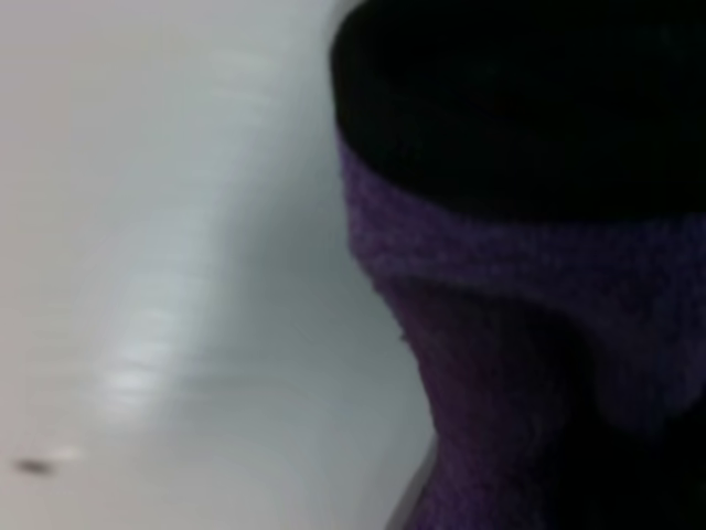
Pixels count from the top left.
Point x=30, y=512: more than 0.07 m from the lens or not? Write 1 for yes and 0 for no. 1
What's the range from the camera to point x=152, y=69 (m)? approximately 0.086 m
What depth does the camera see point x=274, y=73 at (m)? approximately 0.087 m
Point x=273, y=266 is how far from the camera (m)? approximately 0.100 m
